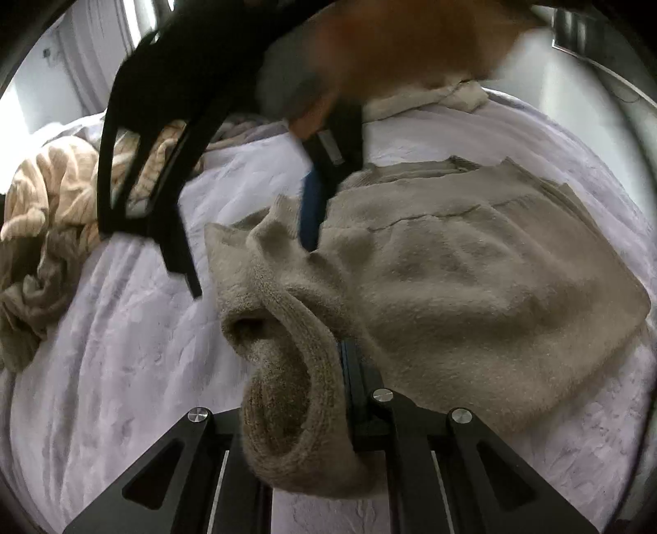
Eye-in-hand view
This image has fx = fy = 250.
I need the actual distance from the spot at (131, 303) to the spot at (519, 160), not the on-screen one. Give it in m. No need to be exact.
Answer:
Approx. 0.57 meters
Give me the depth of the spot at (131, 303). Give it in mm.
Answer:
Approx. 218 millimeters
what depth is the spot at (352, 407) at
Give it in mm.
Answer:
Approx. 71 millimeters
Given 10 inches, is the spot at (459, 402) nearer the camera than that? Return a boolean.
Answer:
True
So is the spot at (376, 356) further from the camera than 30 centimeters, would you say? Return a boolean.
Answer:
False
